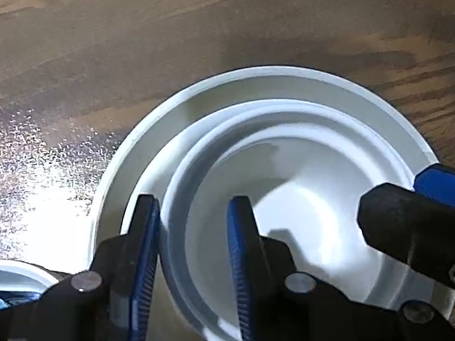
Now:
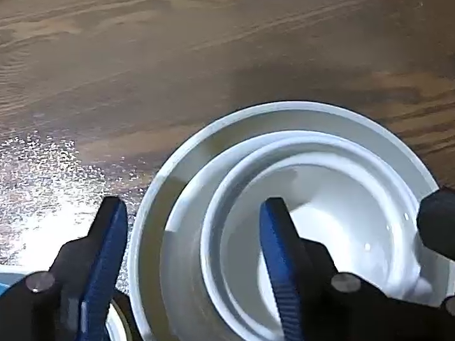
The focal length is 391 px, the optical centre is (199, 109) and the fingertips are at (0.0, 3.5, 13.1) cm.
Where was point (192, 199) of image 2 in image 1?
[154, 179]
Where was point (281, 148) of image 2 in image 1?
[255, 118]
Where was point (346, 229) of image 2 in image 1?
[336, 208]
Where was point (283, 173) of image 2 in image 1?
[259, 147]
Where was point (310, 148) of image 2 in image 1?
[290, 118]
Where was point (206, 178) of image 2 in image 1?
[170, 155]
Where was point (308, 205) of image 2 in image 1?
[291, 183]
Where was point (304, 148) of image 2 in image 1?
[283, 118]
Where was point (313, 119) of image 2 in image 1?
[294, 86]
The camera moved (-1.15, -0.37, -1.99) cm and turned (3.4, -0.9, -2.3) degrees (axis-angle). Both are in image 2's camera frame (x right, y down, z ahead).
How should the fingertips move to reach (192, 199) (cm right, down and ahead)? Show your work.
In image 1: (154, 179)
Lens distortion: small
Without the rotation = (154, 179) rotated by (-3.4, 0.9, 2.3) degrees = (156, 201)
Parallax in x = 156 − 192 = -36 px
Pixels from centre = 156 − 199 = -43 px
Depth = (focal length × move right − pixels from centre × move ahead) / parallax = (391 × (-1.15) − (-43) × (-1.99)) / (-36) = (-449.65 − 85.57) / (-36) = -535.22 / (-36) = 14.9 cm
Right of the camera = (x − centre x) × depth / focal length = (192 − 199) × 14.9 / 391 = -0.3 cm
Down from the camera = (y − centre y) × depth / focal length = (199 − 109) × 14.9 / 391 = 3.4 cm
From the fingertips = (right, down, depth) − fingertips = (-0.3, 3.4, 14.9) − (0.0, 3.5, 13.1) = (-0.3, -0.1, 1.8) cm
Would the fingertips close on that exact spot? no
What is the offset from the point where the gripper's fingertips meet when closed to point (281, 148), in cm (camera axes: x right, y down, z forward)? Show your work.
In image 1: (255, 118)
Lens distortion: small
Without the rotation = (255, 118) rotated by (-3.4, 0.9, 2.3) degrees = (261, 144)
Parallax in x = 261 − 281 = -20 px
Pixels from centre = 261 − 199 = 62 px
Depth = (focal length × move right − pixels from centre × move ahead) / parallax = (391 × (-1.15) − 62 × (-1.99)) / (-20) = (-449.65 − (-123.38)) / (-20) = -326.27 / (-20) = 16.3 cm
Right of the camera = (x − centre x) × depth / focal length = (281 − 199) × 16.3 / 391 = 3.4 cm
Down from the camera = (y − centre y) × depth / focal length = (148 − 109) × 16.3 / 391 = 1.6 cm
From the fingertips = (right, down, depth) − fingertips = (3.4, 1.6, 16.3) − (0.0, 3.5, 13.1) = (3.4, -1.9, 3.2) cm
Would the fingertips close on that exact spot? no
